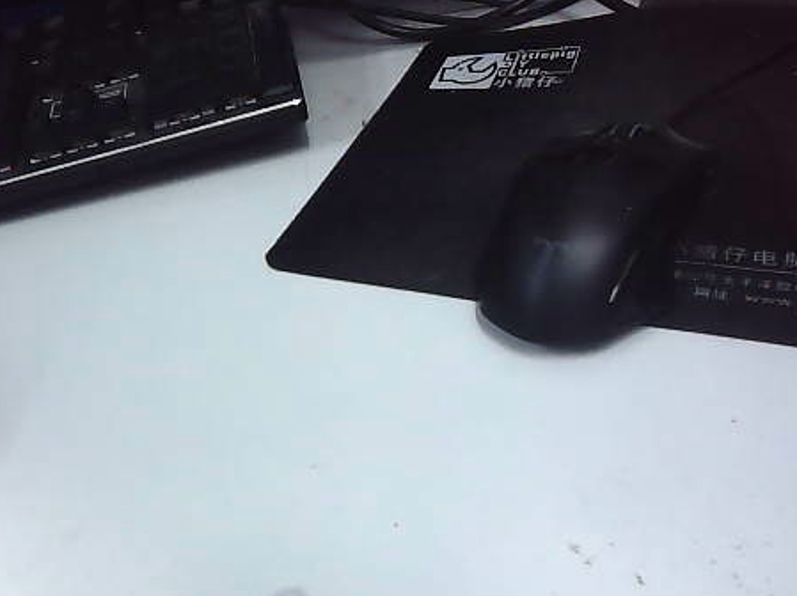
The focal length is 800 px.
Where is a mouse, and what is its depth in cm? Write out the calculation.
Location: (584, 258)
Edge pixels: (503, 205), (671, 262)
Size in the image = sqrt((671 - 503)^2 + (262 - 205)^2) = 177 px
Actual size: about 6.1 cm
Depth = focal length * actual size / size in the image = 800 * 6.1 / 177 = 27.6 cm
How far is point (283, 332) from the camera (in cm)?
31.3
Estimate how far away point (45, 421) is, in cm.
30.2
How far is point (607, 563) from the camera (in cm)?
21.8
